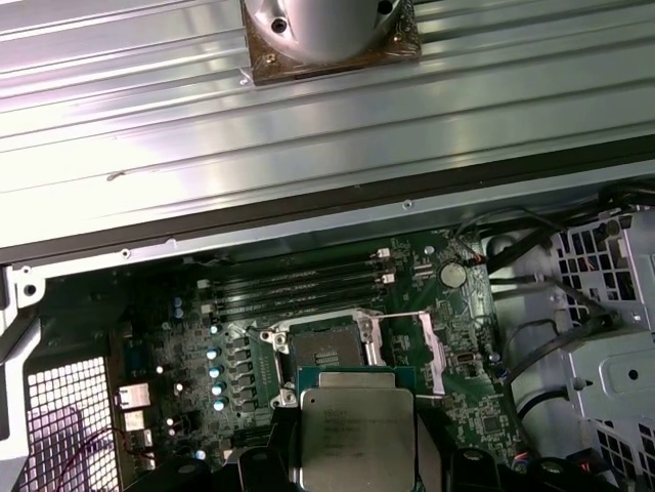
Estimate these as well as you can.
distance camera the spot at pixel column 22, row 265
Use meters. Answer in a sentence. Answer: The spot at pixel column 22, row 265 has a depth from the camera of 0.195 meters.
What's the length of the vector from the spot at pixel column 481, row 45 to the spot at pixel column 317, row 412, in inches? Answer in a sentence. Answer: Taking depth into account, the spot at pixel column 481, row 45 and the spot at pixel column 317, row 412 are 14.8 inches apart.
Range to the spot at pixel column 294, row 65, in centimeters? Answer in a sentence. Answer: The camera is separated from the spot at pixel column 294, row 65 by 37.6 centimeters.
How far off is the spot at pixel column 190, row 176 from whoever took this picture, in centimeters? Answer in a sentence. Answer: The camera sees the spot at pixel column 190, row 176 at a depth of 37.8 centimeters.
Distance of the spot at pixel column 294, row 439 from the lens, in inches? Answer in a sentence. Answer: The spot at pixel column 294, row 439 sits 5.2 inches from the camera.
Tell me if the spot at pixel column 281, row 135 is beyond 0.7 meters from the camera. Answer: No
